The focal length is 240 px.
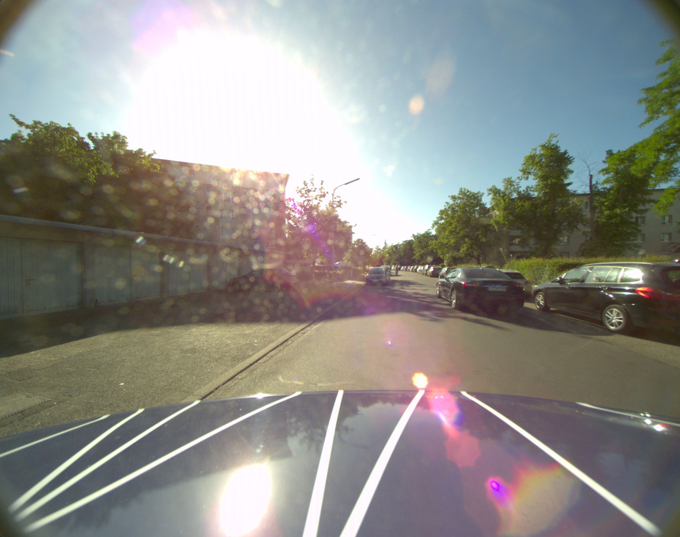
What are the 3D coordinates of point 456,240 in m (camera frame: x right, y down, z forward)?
(21.04, -5.65, 43.52)

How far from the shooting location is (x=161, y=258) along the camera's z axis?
1085cm

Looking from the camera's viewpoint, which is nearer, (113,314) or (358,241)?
(113,314)

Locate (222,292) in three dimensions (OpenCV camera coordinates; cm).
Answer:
(-709, 129, 1423)

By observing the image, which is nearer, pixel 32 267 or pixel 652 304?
pixel 652 304

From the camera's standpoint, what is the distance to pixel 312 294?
13747mm

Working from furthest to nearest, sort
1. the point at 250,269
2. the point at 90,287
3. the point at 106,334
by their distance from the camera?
the point at 250,269 > the point at 90,287 > the point at 106,334

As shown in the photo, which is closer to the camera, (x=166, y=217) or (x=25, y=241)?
(x=25, y=241)

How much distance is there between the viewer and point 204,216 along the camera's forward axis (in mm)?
35138

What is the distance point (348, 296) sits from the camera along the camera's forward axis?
13229 mm

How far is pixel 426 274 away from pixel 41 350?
37.7 meters

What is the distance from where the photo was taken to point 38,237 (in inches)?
279

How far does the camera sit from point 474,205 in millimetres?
44036

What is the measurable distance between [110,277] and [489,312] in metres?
12.8

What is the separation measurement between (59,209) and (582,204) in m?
56.5

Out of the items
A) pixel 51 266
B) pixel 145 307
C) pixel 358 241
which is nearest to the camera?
pixel 51 266

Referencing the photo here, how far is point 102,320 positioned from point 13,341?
1.97m

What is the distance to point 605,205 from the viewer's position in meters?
25.8

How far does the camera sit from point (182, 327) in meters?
6.48

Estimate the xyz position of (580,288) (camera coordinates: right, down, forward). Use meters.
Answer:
(6.39, 0.46, 6.39)

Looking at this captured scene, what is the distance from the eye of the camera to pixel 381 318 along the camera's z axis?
759cm

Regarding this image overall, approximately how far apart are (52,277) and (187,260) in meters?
5.06

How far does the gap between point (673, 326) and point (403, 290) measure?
1148cm
